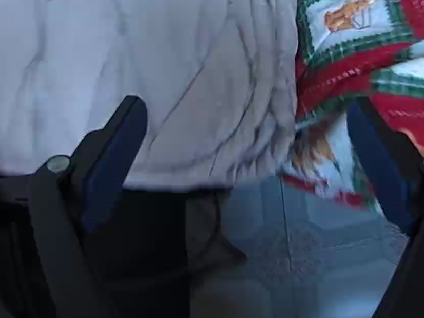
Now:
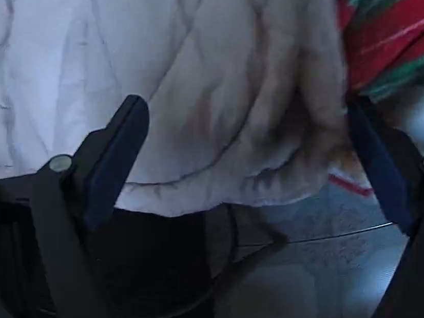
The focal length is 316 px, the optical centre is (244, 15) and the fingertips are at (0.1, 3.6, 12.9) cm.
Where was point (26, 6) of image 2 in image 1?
[61, 34]
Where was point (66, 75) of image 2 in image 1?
[103, 92]
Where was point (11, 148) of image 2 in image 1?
[37, 148]
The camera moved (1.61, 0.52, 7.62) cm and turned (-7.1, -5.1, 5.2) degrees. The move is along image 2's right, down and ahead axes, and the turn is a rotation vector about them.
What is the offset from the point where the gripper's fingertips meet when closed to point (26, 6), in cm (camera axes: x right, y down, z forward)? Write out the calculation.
In image 1: (61, 34)
Lens distortion: too large to triangulate
Depth ≈ 18.6 cm
Right of the camera ≈ -15.6 cm
Down from the camera ≈ -0.6 cm
Offset = (right, down, depth) - fingertips = (-15.6, -0.6, 18.6) - (0.1, 3.6, 12.9) = (-15.7, -4.2, 5.7) cm
Between the fingers? no
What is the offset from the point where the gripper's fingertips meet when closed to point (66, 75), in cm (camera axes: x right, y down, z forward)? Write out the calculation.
In image 1: (103, 92)
Lens distortion: too large to triangulate
Depth ≈ 15.2 cm
Right of the camera ≈ -9.8 cm
Down from the camera ≈ 3.3 cm
Offset = (right, down, depth) - fingertips = (-9.8, 3.3, 15.2) - (0.1, 3.6, 12.9) = (-9.9, -0.3, 2.3) cm
Between the fingers? no
